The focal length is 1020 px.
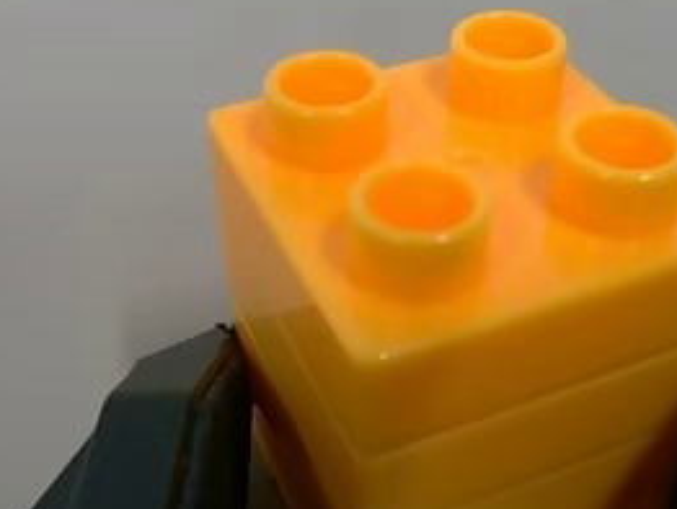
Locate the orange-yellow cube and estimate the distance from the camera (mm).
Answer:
[474,337], 68 mm

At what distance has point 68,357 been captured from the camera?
108mm

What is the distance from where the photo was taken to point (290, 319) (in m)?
0.078

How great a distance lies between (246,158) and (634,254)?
3.2cm

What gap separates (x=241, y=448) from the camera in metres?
0.091

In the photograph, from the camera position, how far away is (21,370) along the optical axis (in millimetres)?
108

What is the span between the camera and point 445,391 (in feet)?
0.230

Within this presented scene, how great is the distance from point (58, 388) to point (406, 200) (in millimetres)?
50

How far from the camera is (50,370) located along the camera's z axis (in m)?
0.108

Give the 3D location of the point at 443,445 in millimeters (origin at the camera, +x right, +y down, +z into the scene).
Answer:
(8, 14, 73)

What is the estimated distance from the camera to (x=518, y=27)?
9.2 cm

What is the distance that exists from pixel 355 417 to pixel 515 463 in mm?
16

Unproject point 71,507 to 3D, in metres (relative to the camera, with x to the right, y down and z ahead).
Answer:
(-0.018, 0.017, 0.069)

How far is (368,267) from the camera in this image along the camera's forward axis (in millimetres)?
70
